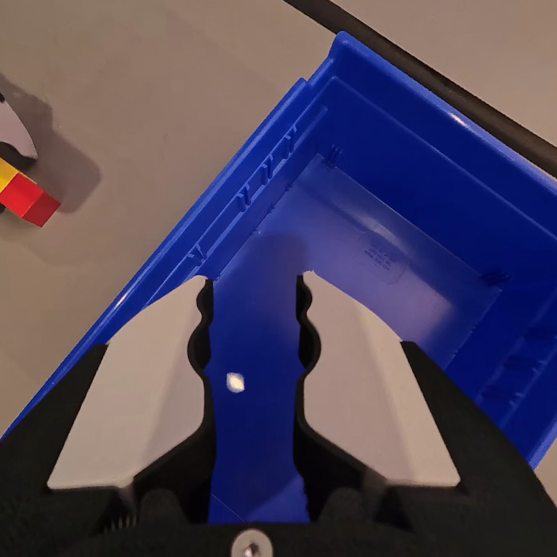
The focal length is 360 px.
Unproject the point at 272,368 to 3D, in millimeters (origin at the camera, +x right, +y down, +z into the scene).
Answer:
(-5, 71, 277)

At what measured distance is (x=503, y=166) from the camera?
8.34 inches

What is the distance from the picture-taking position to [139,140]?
301 mm

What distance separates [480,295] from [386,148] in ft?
0.457

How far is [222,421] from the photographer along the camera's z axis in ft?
0.879

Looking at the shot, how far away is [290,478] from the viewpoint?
265mm

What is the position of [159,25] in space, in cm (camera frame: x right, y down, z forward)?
(-10.3, -21.3, 31.7)

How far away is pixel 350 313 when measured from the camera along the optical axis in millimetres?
107

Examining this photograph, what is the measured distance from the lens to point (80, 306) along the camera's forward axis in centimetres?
27.7

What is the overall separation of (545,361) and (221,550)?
229mm

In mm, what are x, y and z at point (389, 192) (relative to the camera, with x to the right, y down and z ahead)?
(83, -64, 289)

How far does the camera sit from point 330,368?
86 millimetres

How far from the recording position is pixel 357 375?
0.084m

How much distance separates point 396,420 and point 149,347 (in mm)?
60

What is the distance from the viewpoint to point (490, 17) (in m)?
0.337
